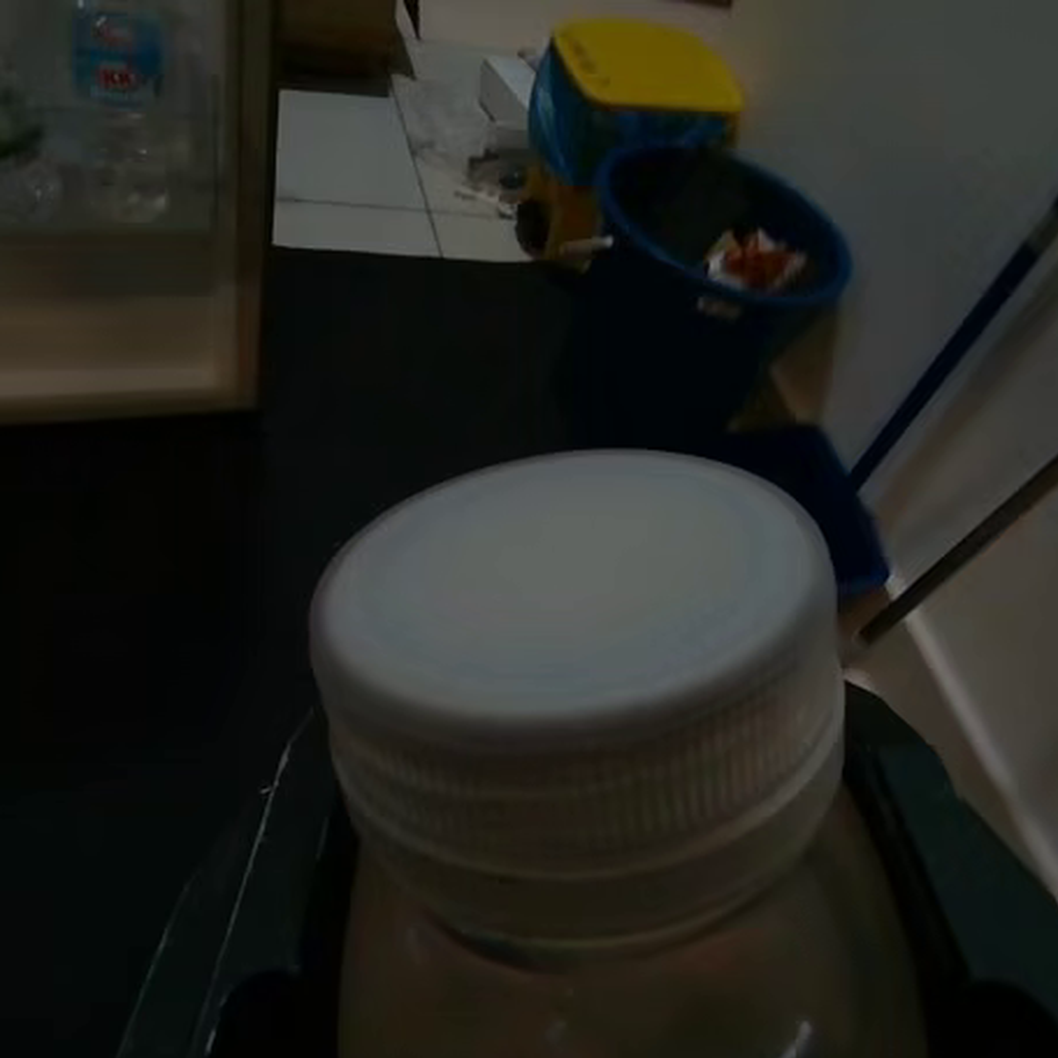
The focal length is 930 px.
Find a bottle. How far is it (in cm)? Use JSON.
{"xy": [625, 906], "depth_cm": 6.1}
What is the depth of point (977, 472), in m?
0.725
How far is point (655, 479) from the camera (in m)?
0.078
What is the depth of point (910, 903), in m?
0.068
